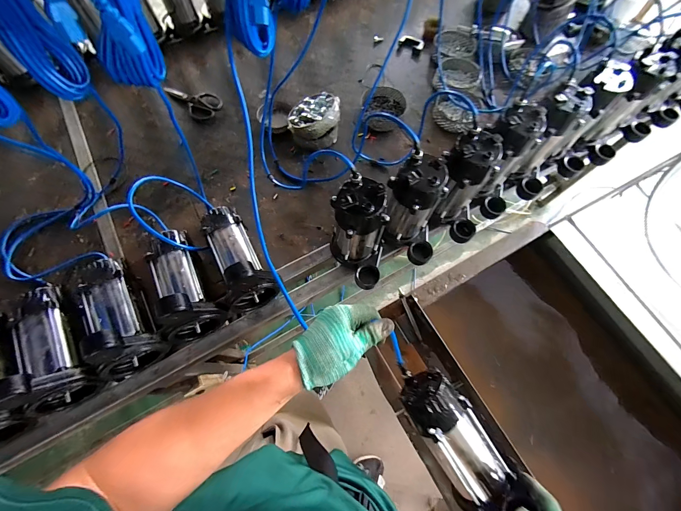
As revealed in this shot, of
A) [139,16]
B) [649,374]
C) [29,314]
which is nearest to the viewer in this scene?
[139,16]

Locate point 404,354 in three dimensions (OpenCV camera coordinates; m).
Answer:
(0.177, 0.277, 0.815)

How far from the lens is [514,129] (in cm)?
57.1

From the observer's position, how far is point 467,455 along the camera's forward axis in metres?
0.468

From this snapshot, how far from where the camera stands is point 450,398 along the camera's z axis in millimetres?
471

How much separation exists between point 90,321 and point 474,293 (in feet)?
3.138

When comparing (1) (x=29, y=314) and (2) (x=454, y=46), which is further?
(2) (x=454, y=46)

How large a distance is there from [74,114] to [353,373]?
4.473 feet

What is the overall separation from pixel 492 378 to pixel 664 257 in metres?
1.167

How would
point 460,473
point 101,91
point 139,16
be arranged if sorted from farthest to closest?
point 101,91 > point 460,473 > point 139,16

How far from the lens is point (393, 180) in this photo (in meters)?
0.574

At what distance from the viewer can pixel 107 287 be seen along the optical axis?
60.0 centimetres

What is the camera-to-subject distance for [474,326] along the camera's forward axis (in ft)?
2.756

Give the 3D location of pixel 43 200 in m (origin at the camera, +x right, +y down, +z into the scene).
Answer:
(-0.796, -0.148, 0.784)

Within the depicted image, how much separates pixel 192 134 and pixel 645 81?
3.683 ft

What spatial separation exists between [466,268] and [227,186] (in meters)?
0.653

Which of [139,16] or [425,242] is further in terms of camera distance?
[425,242]

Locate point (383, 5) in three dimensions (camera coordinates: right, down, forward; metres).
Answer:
(0.161, -0.924, 1.081)

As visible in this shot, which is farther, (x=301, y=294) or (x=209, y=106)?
(x=209, y=106)

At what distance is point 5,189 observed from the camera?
0.759 metres

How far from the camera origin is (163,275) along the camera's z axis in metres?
0.607

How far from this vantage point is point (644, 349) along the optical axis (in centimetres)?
69.0

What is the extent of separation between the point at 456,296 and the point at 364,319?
59.3cm
